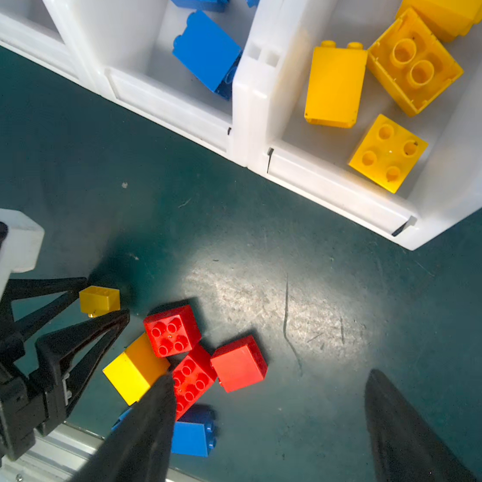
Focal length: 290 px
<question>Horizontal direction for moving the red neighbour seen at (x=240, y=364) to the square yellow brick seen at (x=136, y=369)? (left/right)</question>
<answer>Left</answer>
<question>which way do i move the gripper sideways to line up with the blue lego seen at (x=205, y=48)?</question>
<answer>Left</answer>
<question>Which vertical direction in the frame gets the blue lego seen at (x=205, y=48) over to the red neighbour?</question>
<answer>Down</answer>
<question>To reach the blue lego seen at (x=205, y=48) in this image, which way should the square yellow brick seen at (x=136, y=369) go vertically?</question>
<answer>Up</answer>
